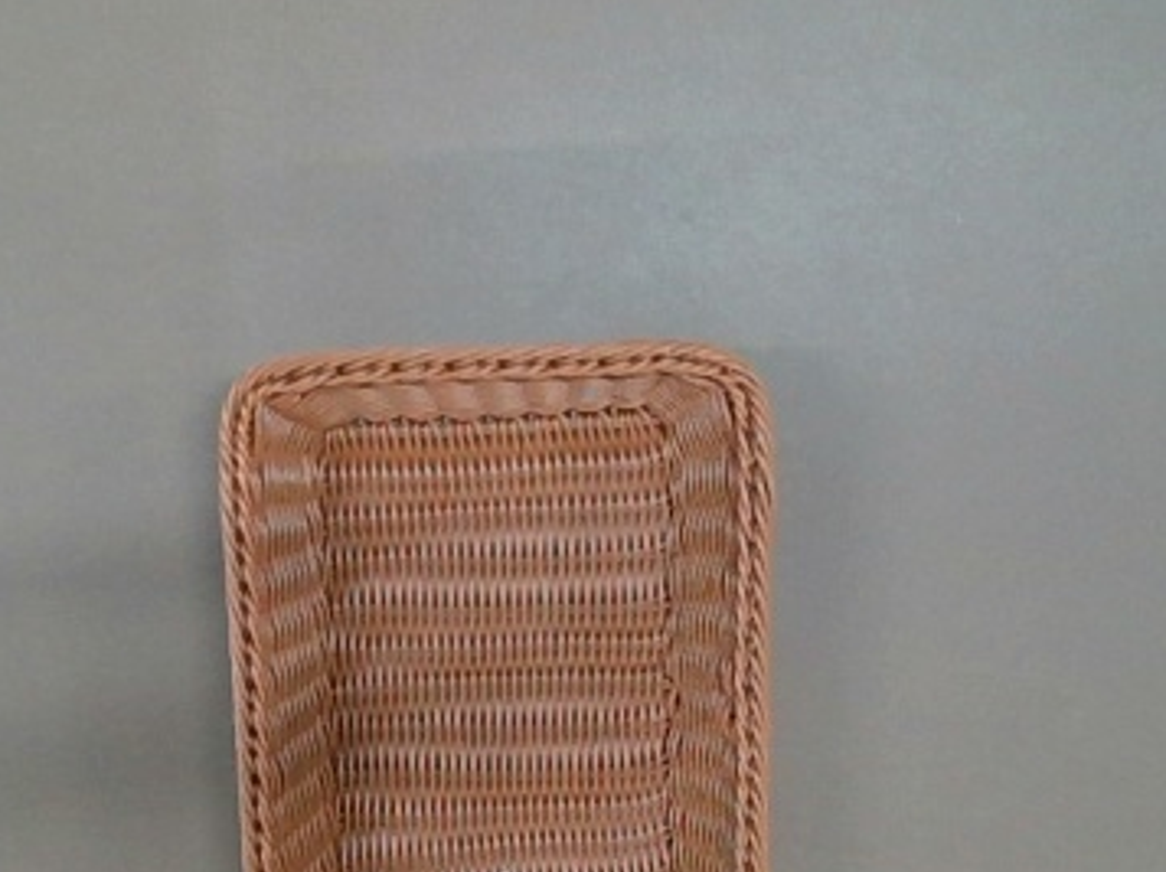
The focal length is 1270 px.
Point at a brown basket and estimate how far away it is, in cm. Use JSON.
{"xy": [498, 553], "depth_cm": 61.6}
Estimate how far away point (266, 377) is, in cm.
56.4
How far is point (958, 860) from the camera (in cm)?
63.9
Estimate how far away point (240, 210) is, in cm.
59.6
